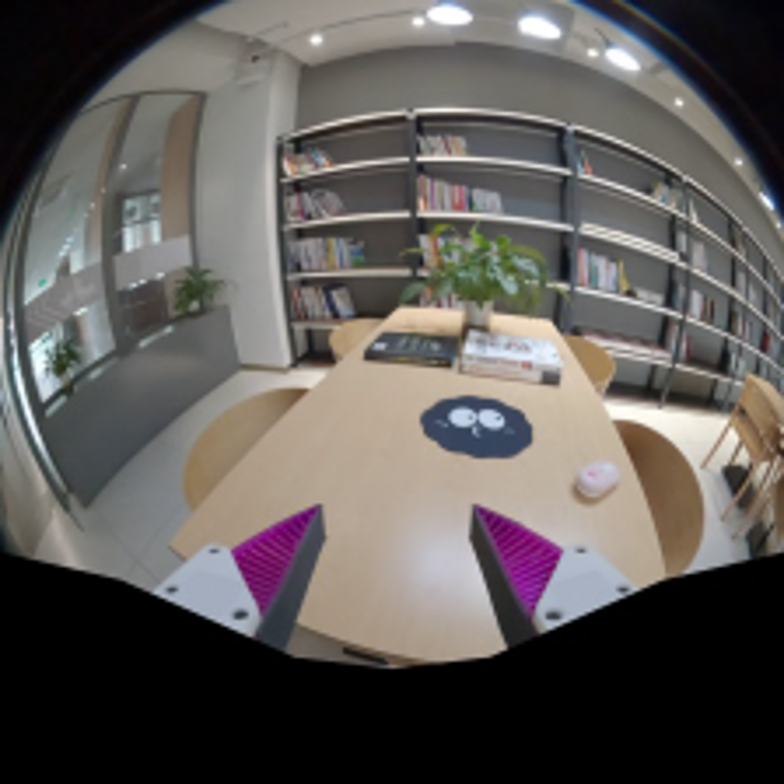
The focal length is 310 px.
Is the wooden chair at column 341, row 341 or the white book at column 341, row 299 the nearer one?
the wooden chair

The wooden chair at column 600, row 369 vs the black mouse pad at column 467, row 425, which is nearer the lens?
the black mouse pad

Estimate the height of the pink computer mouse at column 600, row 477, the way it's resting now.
3 centimeters

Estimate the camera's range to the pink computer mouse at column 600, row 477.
38 centimeters

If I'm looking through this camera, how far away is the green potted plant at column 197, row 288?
220 centimeters

